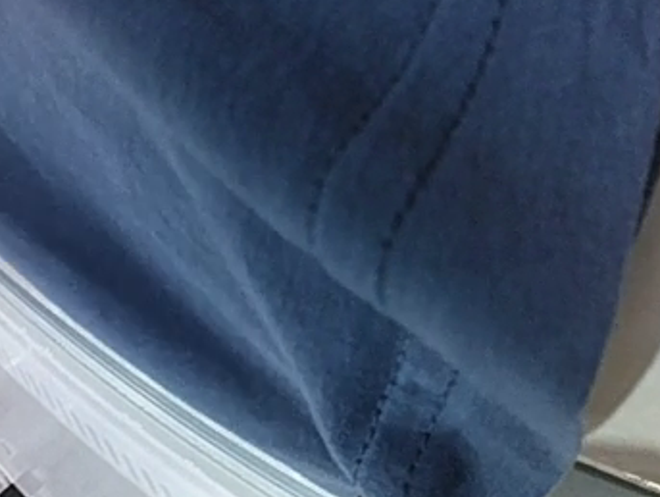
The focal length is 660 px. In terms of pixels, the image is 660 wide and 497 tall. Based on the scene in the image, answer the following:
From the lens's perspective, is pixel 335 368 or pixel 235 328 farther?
pixel 235 328

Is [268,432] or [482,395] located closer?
[482,395]

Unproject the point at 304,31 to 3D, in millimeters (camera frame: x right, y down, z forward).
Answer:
(-3, -26, 75)

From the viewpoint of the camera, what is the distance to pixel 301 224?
86mm

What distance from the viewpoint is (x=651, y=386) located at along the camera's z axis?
0.075 meters

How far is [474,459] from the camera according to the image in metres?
0.088

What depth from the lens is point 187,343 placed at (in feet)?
0.447

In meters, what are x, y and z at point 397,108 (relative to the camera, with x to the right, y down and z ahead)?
(0.007, -0.016, 0.072)

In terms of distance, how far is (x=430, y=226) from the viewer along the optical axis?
7.5cm

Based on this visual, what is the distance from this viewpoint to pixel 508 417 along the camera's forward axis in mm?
84

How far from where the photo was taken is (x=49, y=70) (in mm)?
120

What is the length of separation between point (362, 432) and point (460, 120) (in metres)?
0.051

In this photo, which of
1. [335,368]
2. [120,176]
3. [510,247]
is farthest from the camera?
[120,176]

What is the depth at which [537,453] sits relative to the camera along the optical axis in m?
0.084

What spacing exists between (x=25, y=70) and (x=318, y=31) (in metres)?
0.084

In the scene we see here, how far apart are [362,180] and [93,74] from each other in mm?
61

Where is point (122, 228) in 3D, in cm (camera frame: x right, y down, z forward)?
(-4.4, -0.4, 13.3)

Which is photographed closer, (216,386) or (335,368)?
(335,368)

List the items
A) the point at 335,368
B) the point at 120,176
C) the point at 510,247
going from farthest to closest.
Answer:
the point at 120,176
the point at 335,368
the point at 510,247

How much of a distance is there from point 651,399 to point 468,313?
0.090ft

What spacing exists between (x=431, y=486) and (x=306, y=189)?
45 mm

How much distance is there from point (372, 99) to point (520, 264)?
2.5 centimetres

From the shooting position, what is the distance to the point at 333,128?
0.255ft
